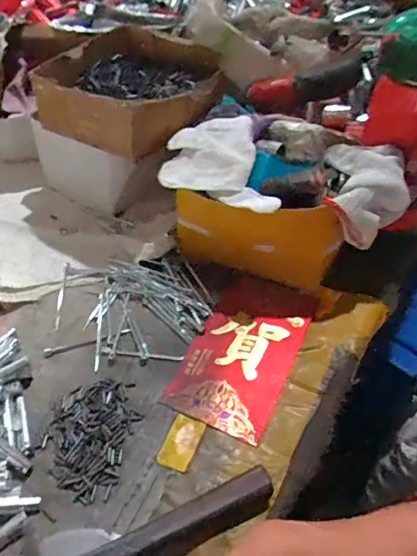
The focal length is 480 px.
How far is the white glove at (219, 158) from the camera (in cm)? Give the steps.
Opposite edges: (168, 141), (279, 207)
True size ≈ 12.2 cm
Apparent size = √((279 − 168)² + (207 − 141)²) = 129 px
Distance = focal length × true size ÷ apparent size = 480 × 12.2 ÷ 129 = 45.4 cm
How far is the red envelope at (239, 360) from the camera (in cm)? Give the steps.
Opposite edges: (272, 282), (208, 425)
True size ≈ 14.1 cm
Apparent size = √((272 − 208)² + (425 − 282)²) = 157 px
Distance = focal length × true size ÷ apparent size = 480 × 14.1 ÷ 157 = 43.1 cm
